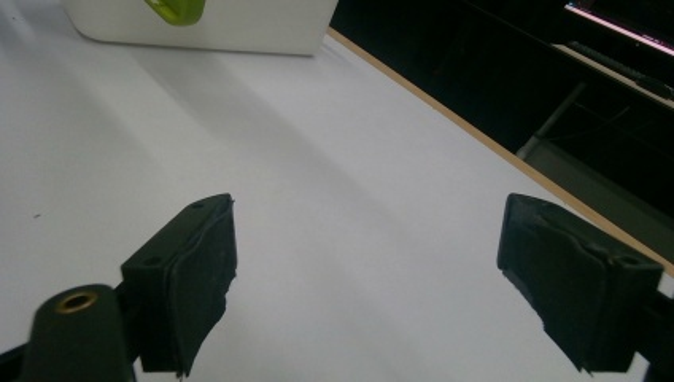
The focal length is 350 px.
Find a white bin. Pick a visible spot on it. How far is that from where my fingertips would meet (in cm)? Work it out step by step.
Where the fingertips would meet: at (363, 211), depth ≈ 11.2 cm
White bin: at (239, 27), depth ≈ 36.2 cm
Forward = object depth − fingertip depth = 36.2 − 11.2 = 25.0 cm
Right of the fingertips ≈ -11.1 cm
Down from the fingertips ≈ -17.8 cm
Total distance = √(forward² + right² + down²) = √(25.0² + (-11.1)² + (-17.8)²) = 32.6 cm
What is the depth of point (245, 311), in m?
0.166
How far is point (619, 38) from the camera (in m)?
1.307
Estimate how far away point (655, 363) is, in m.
0.063
